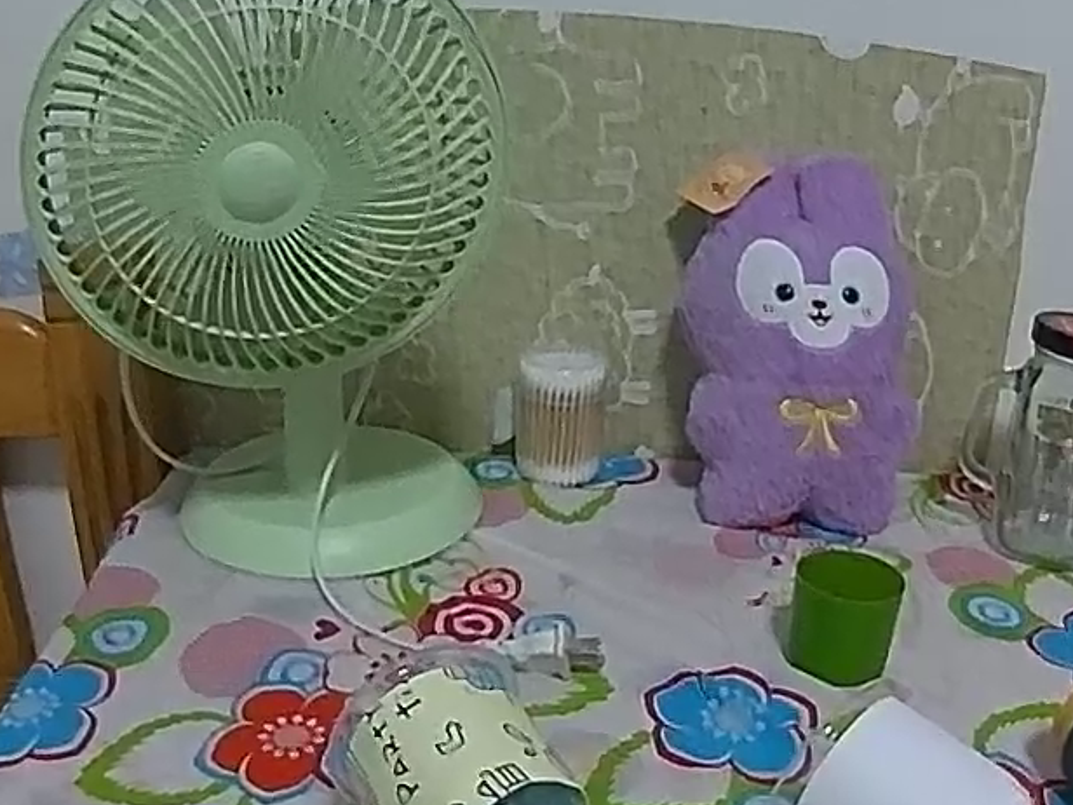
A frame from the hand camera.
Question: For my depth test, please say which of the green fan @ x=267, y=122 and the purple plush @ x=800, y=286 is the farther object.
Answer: purple plush

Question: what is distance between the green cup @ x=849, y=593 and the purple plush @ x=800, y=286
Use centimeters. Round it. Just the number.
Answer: 19

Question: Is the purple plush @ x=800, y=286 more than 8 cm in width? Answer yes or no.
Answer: Yes.

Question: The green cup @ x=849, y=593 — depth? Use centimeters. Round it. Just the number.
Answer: 50

